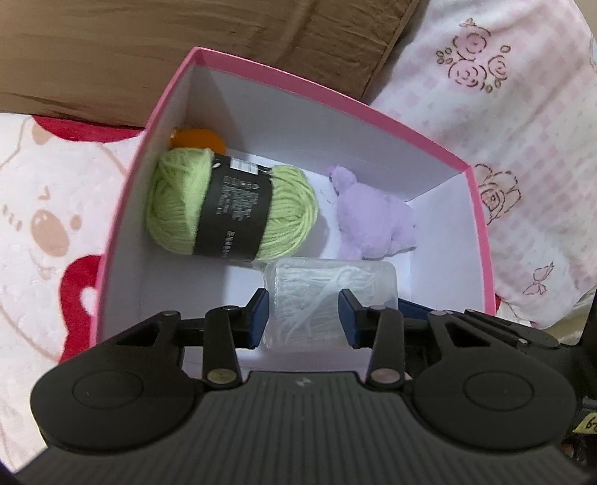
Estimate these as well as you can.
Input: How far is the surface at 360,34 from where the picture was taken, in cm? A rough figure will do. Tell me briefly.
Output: The surface at 360,34 sits 19 cm from the camera.
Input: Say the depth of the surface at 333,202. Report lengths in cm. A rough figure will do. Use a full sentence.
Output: Relative to the camera, the surface at 333,202 sits at a depth of 29 cm.
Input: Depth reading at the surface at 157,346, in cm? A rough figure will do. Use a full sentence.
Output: The distance between the camera and the surface at 157,346 comes out to 7 cm.
